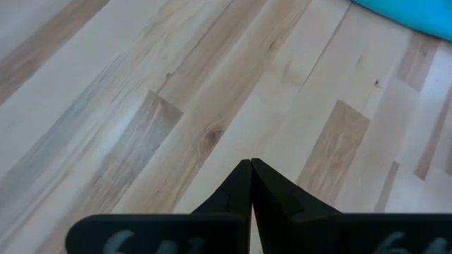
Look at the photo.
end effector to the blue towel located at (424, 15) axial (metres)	0.231
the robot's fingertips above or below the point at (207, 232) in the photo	above
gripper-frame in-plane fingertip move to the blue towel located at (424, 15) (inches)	9.6 to the right, 3.7 up
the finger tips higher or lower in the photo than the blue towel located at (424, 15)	lower
